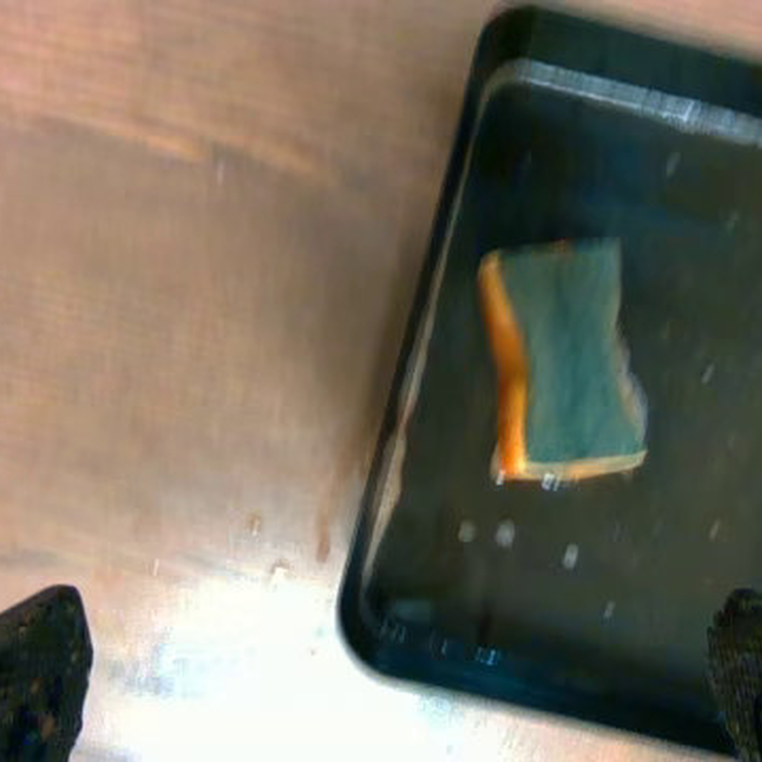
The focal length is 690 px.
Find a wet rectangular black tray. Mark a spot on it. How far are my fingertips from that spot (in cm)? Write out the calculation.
Where the fingertips would meet: pixel (395, 625), depth ≈ 9.5 cm
Wet rectangular black tray: pixel (661, 144), depth ≈ 30.9 cm
Ahead = object depth - fingertip depth = 30.9 - 9.5 = 21.4 cm
Right of the fingertips ≈ 11.8 cm
Down from the fingertips ≈ -14.1 cm
Total distance = √(ahead² + right² + down²) = √(21.4² + 11.8² + (-14.1)²) = 28.2 cm
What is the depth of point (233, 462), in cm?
28.6
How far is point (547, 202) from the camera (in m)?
0.305
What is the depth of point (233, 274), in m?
0.296
